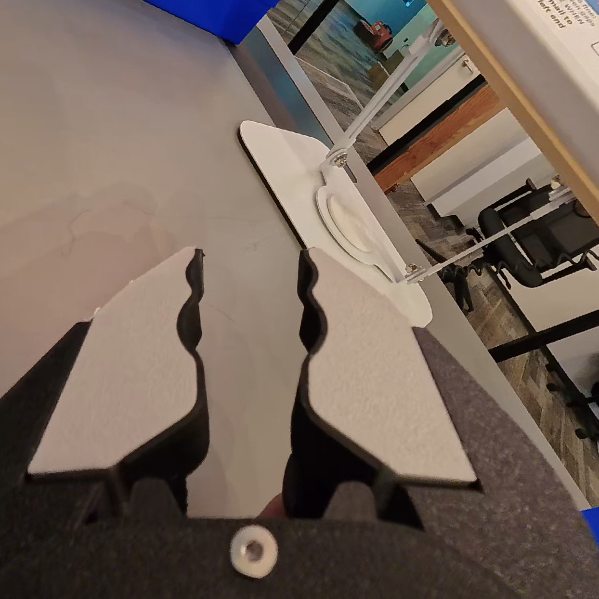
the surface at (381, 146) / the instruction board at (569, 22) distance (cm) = 384.1
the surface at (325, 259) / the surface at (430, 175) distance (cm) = 410.5
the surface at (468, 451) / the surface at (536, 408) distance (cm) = 359.6
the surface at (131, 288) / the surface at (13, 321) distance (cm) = 6.2
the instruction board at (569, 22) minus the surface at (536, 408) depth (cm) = -290.8
